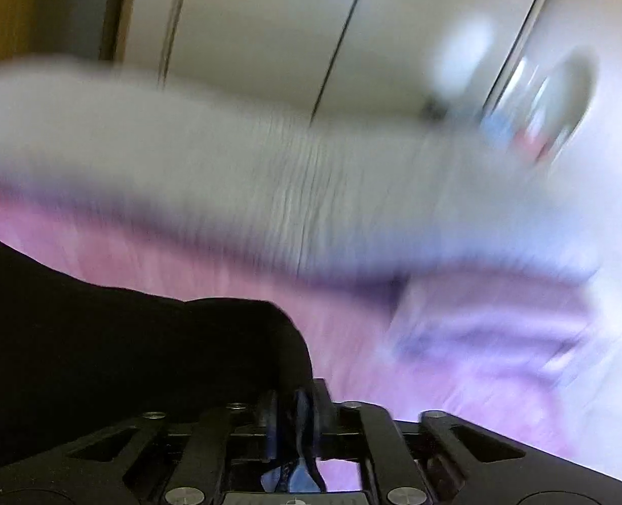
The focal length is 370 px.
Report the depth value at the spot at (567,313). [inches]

26.0 in

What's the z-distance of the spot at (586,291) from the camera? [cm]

69.1 cm

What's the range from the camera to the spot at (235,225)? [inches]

28.5 in

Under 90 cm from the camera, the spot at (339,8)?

No

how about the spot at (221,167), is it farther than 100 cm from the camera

No

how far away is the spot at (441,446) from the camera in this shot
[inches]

2.7 in

